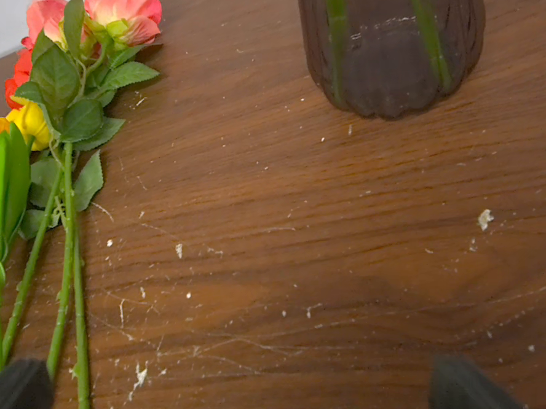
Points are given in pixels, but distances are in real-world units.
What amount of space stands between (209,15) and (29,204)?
24.5 cm

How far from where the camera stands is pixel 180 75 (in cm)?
36.5

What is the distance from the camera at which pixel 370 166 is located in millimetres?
251

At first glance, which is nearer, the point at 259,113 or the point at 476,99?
the point at 476,99

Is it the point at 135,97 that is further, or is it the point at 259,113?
the point at 135,97

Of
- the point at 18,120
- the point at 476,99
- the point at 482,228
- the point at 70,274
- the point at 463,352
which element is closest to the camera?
the point at 463,352

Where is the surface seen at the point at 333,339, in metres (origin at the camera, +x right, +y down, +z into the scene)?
(0.026, 0.057, 0.209)

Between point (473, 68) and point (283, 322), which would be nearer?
point (283, 322)

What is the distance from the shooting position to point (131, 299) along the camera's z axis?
0.834 feet

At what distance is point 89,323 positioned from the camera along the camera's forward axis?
255 mm

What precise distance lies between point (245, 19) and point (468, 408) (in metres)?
0.357

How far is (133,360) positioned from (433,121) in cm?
21.3

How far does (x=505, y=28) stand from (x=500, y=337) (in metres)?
0.181

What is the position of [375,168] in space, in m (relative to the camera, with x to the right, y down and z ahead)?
(0.057, -0.021, 0.249)

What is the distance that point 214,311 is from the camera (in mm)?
234

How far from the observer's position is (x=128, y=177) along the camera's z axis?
1.034 ft

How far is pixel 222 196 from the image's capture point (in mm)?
275

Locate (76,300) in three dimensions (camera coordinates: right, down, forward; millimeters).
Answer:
(-128, 58, 262)

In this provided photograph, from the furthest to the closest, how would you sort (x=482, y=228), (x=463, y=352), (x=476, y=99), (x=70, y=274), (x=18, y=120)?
(x=18, y=120) > (x=70, y=274) > (x=476, y=99) > (x=482, y=228) > (x=463, y=352)

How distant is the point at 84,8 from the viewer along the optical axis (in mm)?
371

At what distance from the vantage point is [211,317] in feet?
0.764

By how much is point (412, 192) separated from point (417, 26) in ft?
0.266

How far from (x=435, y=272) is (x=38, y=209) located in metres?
0.293
